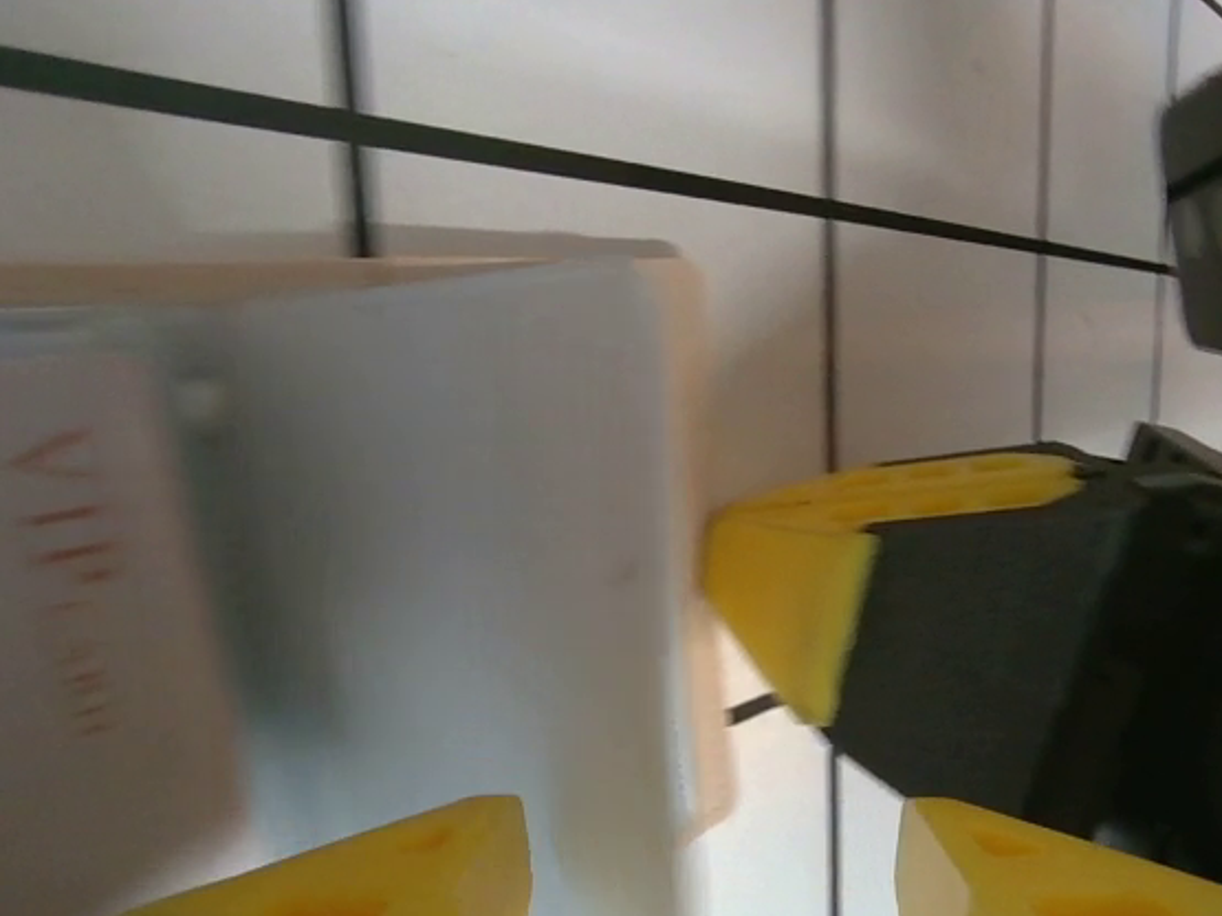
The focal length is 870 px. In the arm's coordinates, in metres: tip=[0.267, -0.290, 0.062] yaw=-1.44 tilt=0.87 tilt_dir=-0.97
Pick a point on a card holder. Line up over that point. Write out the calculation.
Card holder: pixel (441, 560)
Where the gripper would land: (489, 739)
Offset right in the picture ≈ -0.007 m
Offset up in the picture ≈ 0.027 m
Picture right, in the arm's axes = (cos(yaw), sin(yaw)) = (cos(-1.44), sin(-1.44)) = (0.130, -0.991)
Picture up, in the arm's axes = (-sin(yaw), cos(yaw)) = (0.991, 0.130)
Move = offset right × picture right + offset up × picture up = -0.007 × (0.130, -0.991) + 0.027 × (0.991, 0.130) = (0.026, 0.010) m
Goal = tip + move = (0.267, -0.290) + (0.026, 0.010) = (0.293, -0.280) m
Length of the move = √(0.026² + 0.010²) = 0.028 m
Already lined up (within 0.02 m)? 0.028 ≥ 0.02, so no
